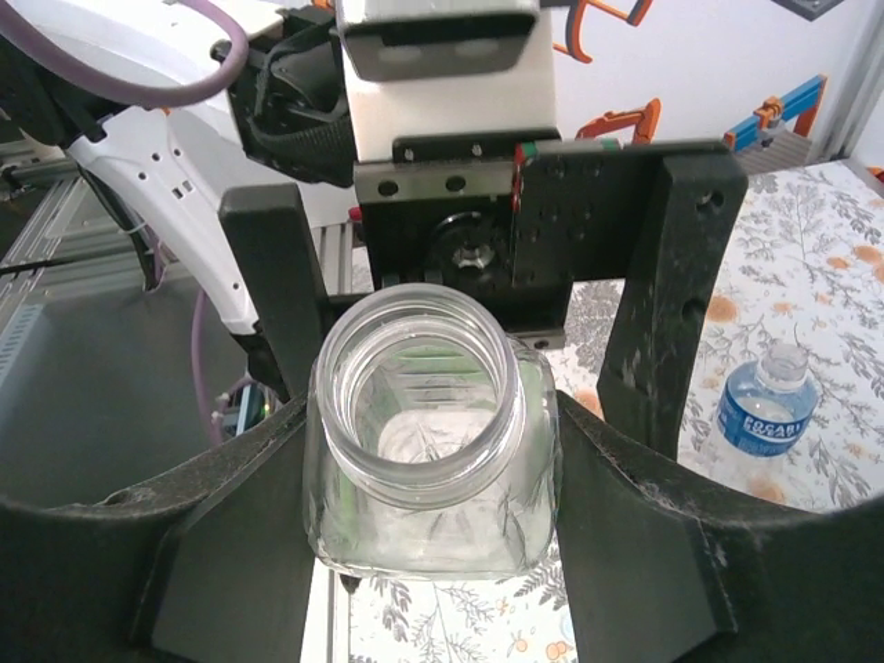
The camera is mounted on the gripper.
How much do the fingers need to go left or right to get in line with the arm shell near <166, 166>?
Left: 214 mm
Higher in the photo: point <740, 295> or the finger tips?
Point <740, 295>
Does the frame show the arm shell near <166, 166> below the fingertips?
No
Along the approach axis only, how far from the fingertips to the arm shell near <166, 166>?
281 mm
